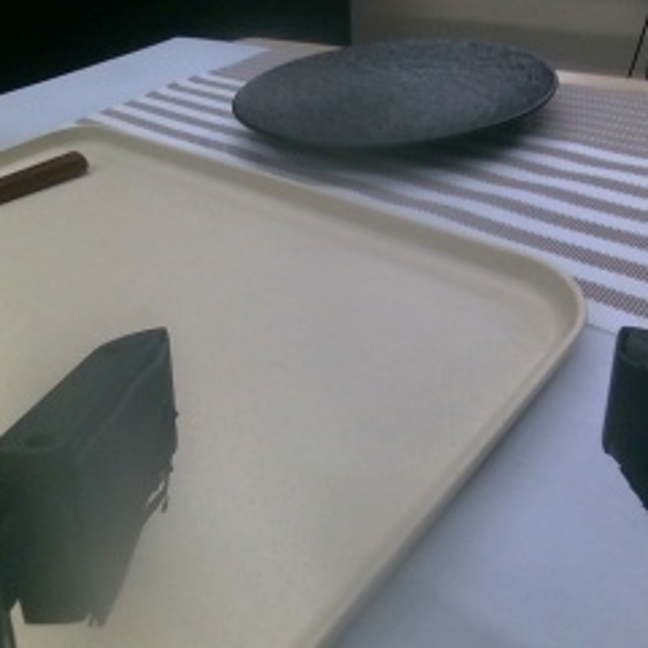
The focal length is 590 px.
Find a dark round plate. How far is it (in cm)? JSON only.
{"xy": [403, 93], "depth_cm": 41.1}
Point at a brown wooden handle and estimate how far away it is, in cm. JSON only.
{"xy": [66, 168], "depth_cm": 35.7}
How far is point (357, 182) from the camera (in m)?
0.32
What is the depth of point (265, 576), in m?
0.14
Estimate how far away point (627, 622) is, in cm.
13.0
